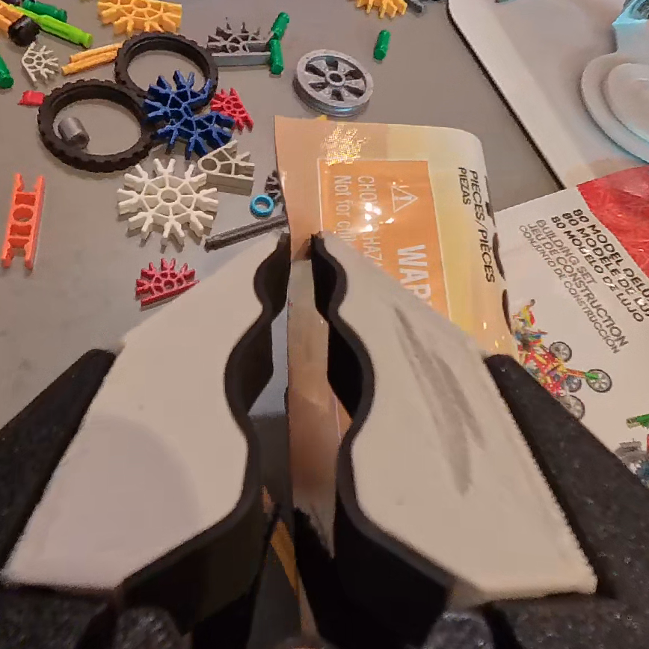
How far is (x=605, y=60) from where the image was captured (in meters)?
0.343

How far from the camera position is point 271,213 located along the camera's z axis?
24.4 centimetres

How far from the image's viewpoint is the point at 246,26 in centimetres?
28.4

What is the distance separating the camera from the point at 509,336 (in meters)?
0.155

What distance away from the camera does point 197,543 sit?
0.221ft

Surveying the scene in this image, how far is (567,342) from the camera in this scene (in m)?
0.246

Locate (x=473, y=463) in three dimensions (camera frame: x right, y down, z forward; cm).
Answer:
(1.9, 1.8, 7.9)

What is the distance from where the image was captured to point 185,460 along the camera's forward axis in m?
0.078

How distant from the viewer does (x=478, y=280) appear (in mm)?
155

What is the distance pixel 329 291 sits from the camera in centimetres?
12.7
